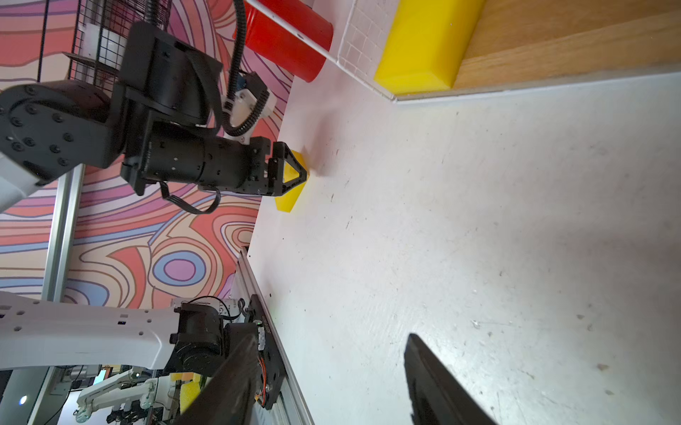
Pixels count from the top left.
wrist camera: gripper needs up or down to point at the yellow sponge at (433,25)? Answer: It's up.
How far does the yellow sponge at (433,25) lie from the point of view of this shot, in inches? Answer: Estimated at 7.1 inches.
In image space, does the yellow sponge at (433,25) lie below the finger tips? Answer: No.
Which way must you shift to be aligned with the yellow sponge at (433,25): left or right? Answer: That's right.
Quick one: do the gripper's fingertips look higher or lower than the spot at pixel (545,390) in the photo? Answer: In the photo, the gripper's fingertips appear higher than the spot at pixel (545,390).
